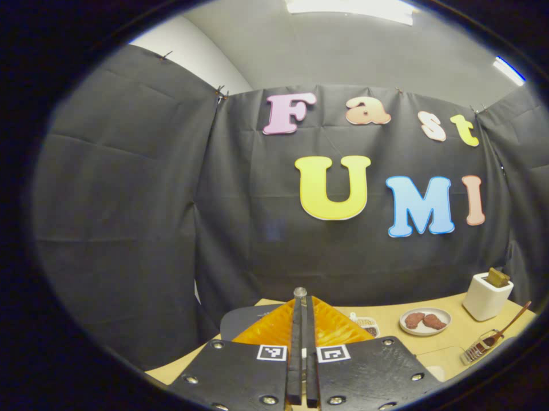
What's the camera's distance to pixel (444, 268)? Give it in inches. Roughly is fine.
roughly 22 in
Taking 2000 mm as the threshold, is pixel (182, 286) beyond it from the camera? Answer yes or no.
no
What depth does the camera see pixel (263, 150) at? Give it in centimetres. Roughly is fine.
roughly 93 cm
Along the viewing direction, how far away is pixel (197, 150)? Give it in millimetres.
roughly 987 mm
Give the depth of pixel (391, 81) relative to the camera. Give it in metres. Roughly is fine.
roughly 1.63 m
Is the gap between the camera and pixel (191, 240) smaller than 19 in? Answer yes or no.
no
